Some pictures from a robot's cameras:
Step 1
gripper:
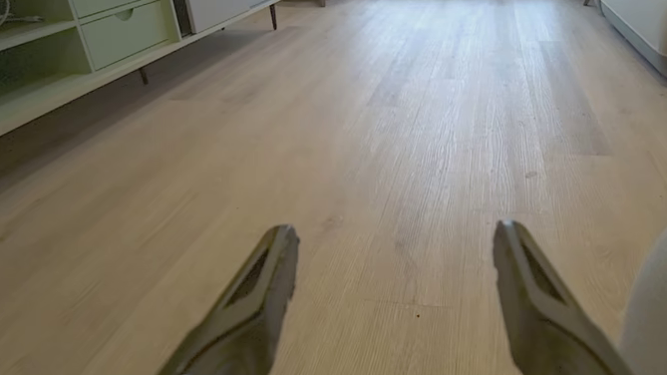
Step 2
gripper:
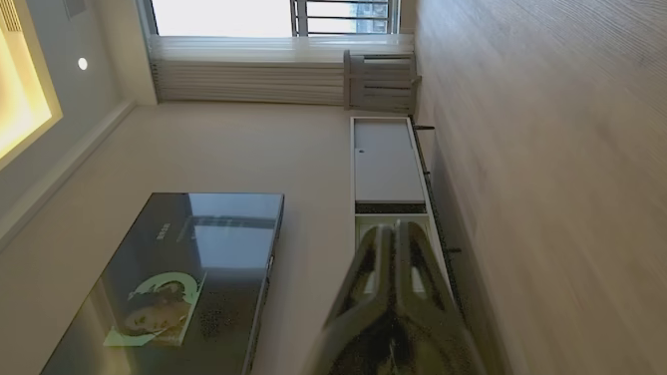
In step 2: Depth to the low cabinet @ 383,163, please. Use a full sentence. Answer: The distance between the lens and the low cabinet @ 383,163 is 2.48 meters.
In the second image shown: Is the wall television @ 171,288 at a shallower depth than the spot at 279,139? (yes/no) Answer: Yes.
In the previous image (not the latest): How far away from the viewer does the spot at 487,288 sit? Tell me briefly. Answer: The spot at 487,288 is at a depth of 0.85 meters.
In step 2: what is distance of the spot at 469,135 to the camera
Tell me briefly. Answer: The camera depth at the spot at 469,135 is 2.12 meters.
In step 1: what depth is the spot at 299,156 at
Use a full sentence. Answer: The camera is separated from the spot at 299,156 by 1.38 meters.
